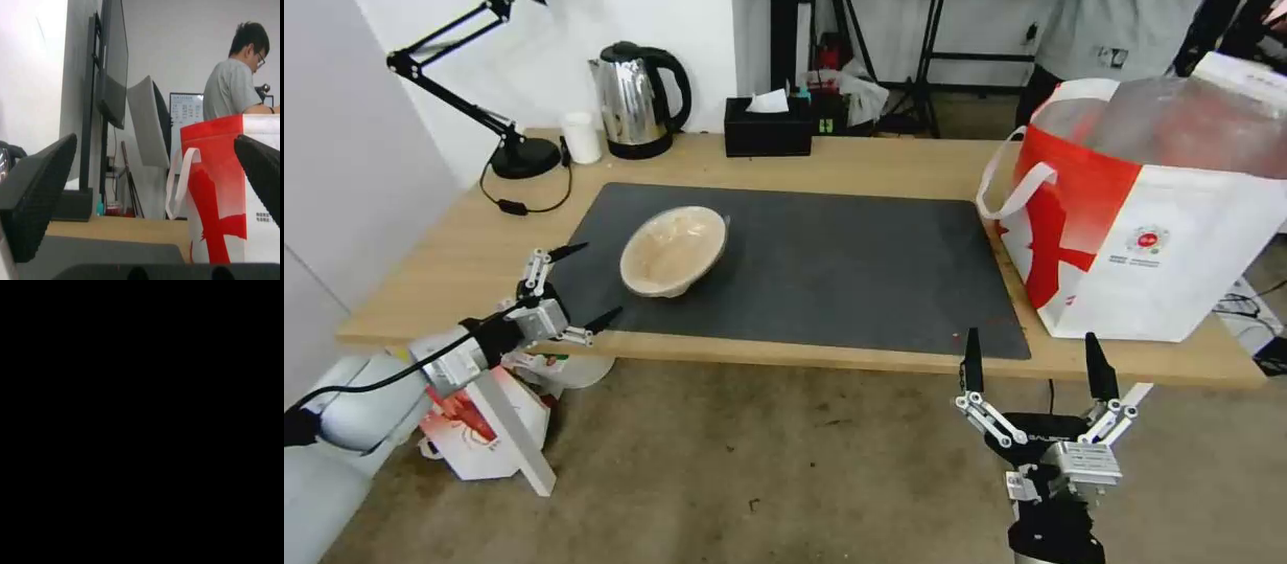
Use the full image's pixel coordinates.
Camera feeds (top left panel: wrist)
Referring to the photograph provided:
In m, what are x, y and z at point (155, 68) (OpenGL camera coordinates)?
(0.271, 0.933, -3.262)

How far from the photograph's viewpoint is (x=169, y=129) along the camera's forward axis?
2049 millimetres

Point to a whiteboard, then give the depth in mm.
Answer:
(185, 112), 2816 mm

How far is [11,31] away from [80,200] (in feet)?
2.33

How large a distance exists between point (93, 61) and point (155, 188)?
7.836ft

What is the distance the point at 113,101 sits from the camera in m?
1.07

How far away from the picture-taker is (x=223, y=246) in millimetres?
322

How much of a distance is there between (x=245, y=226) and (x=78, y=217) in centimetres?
64.9

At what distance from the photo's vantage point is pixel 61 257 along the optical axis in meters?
0.50

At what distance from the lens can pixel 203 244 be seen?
358 millimetres

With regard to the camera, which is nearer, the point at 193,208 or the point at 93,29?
the point at 193,208

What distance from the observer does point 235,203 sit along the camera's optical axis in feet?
1.03

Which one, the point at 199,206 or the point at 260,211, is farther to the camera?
the point at 199,206

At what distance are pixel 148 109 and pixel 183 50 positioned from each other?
1.82 m

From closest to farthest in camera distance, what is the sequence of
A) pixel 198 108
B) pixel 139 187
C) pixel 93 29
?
pixel 93 29 → pixel 198 108 → pixel 139 187

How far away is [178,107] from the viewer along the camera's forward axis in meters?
2.82

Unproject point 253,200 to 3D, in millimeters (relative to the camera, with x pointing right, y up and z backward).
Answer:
(188, -75, -307)

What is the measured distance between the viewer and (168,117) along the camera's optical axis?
2065 mm
